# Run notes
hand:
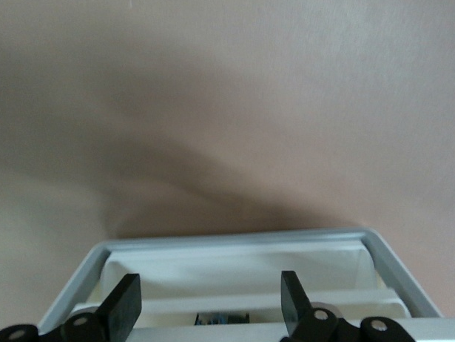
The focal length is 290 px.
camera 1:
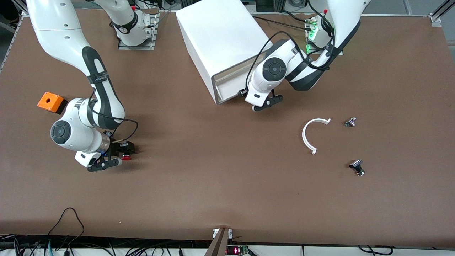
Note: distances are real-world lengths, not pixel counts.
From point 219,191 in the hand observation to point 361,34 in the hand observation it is 17 centimeters.
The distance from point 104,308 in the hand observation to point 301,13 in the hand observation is 22 centimeters.
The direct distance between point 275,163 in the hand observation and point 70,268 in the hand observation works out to 26 centimeters.
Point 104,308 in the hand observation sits 12 centimeters from the camera.
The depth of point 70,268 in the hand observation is 33 centimeters.
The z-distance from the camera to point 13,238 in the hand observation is 31 centimeters.
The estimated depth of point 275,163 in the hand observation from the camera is 26 centimeters.
